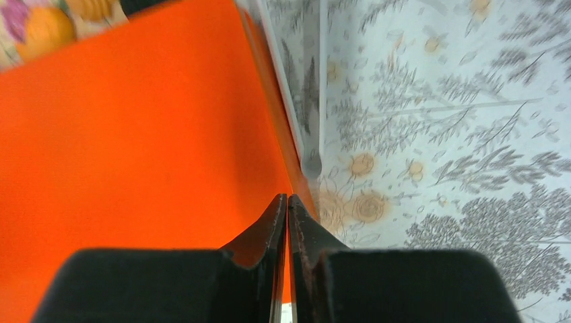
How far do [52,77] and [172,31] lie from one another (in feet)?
0.283

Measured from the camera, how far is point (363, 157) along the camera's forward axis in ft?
0.809

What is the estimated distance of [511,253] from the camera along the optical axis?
25.4 cm

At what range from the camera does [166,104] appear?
0.179 m

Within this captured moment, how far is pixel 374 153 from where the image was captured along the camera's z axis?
245 millimetres

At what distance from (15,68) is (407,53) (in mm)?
271

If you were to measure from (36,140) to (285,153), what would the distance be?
0.169 metres

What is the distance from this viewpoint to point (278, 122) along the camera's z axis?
0.199 metres

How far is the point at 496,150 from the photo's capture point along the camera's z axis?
0.234 metres

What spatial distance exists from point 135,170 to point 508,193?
0.291m

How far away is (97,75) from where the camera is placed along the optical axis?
18.0cm

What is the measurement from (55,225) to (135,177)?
0.078 meters

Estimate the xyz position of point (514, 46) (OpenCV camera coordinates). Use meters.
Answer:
(0.169, -0.089, 0.216)

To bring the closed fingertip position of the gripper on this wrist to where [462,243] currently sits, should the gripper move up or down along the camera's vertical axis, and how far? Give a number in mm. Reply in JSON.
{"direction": "down", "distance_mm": 52}

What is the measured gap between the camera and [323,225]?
264mm

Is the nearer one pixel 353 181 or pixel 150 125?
pixel 150 125

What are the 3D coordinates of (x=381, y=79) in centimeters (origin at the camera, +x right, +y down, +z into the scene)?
(7.4, -6.8, 23.0)

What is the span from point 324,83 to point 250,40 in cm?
8.4

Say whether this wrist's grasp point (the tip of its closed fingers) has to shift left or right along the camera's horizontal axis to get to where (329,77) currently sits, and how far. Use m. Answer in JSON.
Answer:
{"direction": "right", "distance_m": 0.034}

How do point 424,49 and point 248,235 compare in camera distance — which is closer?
point 248,235

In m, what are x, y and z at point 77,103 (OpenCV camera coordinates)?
(-0.136, -0.039, 0.186)

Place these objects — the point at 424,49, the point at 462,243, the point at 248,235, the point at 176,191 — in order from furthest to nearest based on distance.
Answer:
the point at 462,243 > the point at 424,49 > the point at 176,191 > the point at 248,235

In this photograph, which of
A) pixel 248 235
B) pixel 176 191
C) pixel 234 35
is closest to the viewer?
pixel 248 235

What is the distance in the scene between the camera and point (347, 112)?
23.9 cm

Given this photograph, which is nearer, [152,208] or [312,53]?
[152,208]

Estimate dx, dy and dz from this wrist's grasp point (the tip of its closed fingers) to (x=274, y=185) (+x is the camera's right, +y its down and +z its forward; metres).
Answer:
(-0.008, -0.006, 0.031)

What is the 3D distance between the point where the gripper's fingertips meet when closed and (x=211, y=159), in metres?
0.062
